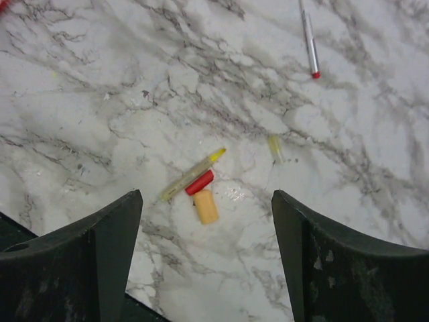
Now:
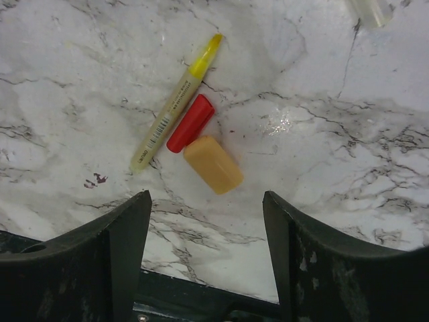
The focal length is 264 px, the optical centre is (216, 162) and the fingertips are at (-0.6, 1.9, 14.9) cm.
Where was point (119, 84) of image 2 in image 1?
[172, 154]
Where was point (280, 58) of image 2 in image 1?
[245, 165]
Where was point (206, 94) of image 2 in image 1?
[212, 171]
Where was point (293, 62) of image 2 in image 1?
[250, 169]
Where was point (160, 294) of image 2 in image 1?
out of view
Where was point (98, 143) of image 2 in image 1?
[145, 180]
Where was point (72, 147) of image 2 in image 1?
[128, 178]
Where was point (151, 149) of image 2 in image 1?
[177, 189]
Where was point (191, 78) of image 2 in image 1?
[210, 161]
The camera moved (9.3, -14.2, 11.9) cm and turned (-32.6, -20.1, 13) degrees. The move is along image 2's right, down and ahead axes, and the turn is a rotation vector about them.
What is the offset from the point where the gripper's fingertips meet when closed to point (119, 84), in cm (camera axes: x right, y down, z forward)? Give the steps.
Match in image 1: (172, 154)
Lens distortion: small
With the camera's turn undone = (172, 154) rotated by (32.6, 20.1, -13) degrees = (247, -17)
Disparity in x = 247 − 119 = 128 px
Pixels from centre = 247 − 216 = 31 px
Depth = (focal length × move right − pixels from centre × move ahead) / disparity = (264 × 9.3 − 31 × 11.9) / 128 = (2455.2 − 368.9) / 128 = 2086.3 / 128 = 16.3 cm
Right of the camera = (x − centre x) × depth / focal length = (119 − 216) × 16.3 / 264 = -6.0 cm
Down from the camera = (y − centre y) × depth / focal length = (84 − 162) × 16.3 / 264 = -4.8 cm
Offset = (right, down, depth) − fingertips = (-6.0, -4.8, 16.3) − (-0.6, 1.9, 14.9) = (-5.4, -6.7, 1.4) cm
Is that point where the fingertips would close? no
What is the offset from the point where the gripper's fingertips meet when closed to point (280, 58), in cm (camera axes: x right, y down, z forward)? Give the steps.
Match in image 1: (245, 165)
Lens distortion: small
With the camera's turn undone = (245, 165) rotated by (32.6, 20.1, -13) degrees = (345, -37)
Disparity in y = -37 − 58 = -95 px
Pixels from centre = -37 − 162 = -199 px
Depth = (focal length × move down − pixels from centre × move ahead) / disparity = (264 × (-14.2) − (-199) × 11.9) / (-95) = (-3748.8 − (-2368.1)) / (-95) = -1380.7 / (-95) = 14.5 cm
Right of the camera = (x − centre x) × depth / focal length = (280 − 216) × 14.5 / 264 = 3.5 cm
Down from the camera = (y − centre y) × depth / focal length = (58 − 162) × 14.5 / 264 = -5.7 cm
Offset = (right, down, depth) − fingertips = (3.5, -5.7, 14.5) − (-0.6, 1.9, 14.9) = (4.1, -7.6, -0.4) cm
Is that point where the fingertips would close? no
